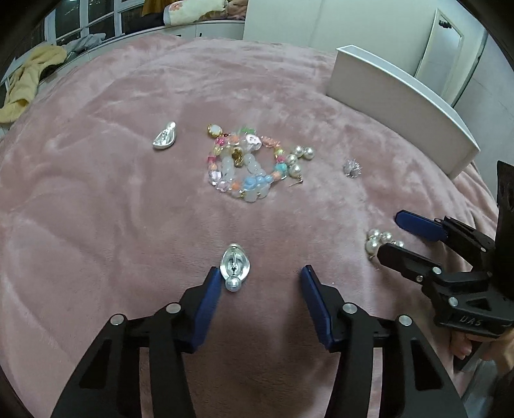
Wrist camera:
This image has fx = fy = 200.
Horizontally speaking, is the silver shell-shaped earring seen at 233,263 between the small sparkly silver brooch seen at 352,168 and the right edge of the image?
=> No.
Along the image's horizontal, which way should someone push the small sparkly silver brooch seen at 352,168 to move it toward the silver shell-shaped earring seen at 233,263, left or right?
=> Left.
